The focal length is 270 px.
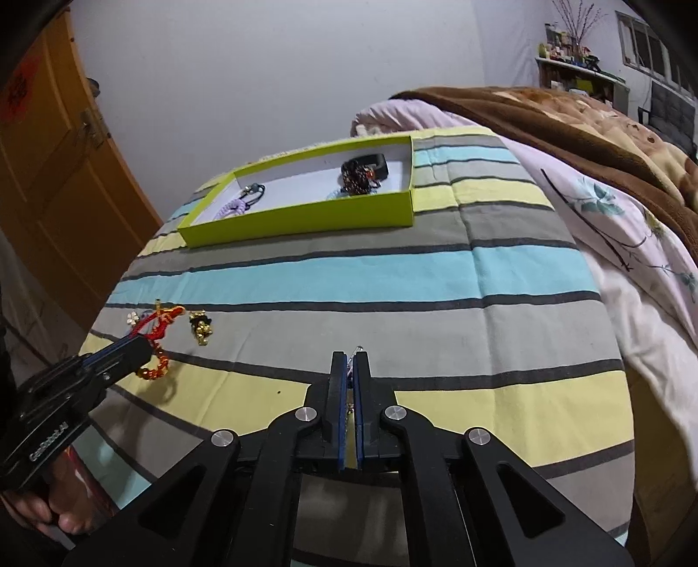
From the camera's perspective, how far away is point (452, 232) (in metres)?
0.200

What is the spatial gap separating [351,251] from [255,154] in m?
1.249

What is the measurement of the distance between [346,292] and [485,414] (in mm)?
121

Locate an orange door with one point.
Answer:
(53, 175)

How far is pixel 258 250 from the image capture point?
25.4 centimetres

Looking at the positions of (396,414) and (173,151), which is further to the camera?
(173,151)

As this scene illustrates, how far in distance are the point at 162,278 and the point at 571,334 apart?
15.97 inches

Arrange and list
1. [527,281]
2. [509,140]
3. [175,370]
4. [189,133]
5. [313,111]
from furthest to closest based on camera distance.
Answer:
[313,111]
[189,133]
[509,140]
[175,370]
[527,281]

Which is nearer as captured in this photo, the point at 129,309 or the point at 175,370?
the point at 175,370

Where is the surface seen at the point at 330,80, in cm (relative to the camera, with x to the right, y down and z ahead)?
(-8.2, -104.9, 101.9)

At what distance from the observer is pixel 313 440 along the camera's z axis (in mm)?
71

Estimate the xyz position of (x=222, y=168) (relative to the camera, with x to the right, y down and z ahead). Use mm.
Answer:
(-629, -633, 1148)

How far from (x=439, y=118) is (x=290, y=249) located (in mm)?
469

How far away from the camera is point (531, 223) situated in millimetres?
182

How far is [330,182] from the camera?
0.311 m

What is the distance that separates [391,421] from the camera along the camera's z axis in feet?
0.246

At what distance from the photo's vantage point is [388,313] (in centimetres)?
16.9

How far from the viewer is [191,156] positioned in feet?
3.401
